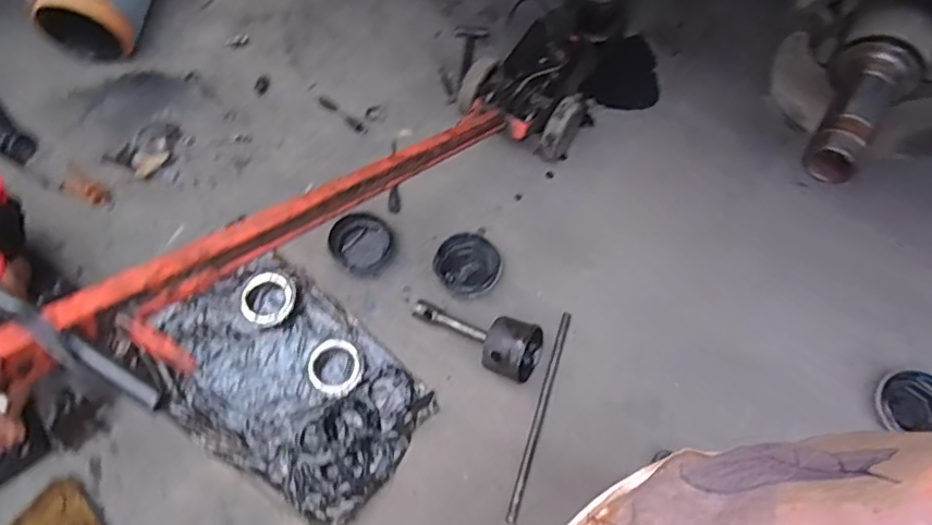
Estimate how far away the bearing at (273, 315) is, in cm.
151.7
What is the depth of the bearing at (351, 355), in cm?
145.0
